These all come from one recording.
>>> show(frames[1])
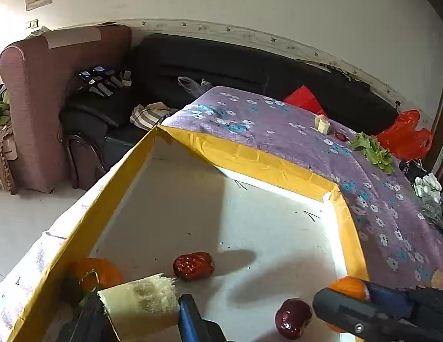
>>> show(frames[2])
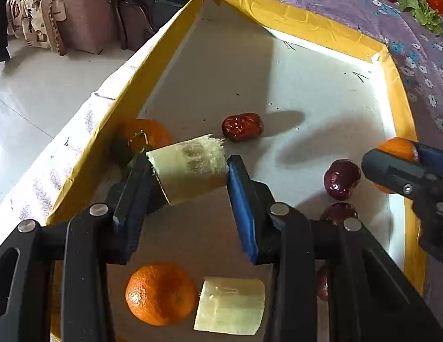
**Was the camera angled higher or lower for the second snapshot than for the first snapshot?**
Lower

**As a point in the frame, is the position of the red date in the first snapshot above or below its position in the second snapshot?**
Below

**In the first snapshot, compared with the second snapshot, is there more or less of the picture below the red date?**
Less

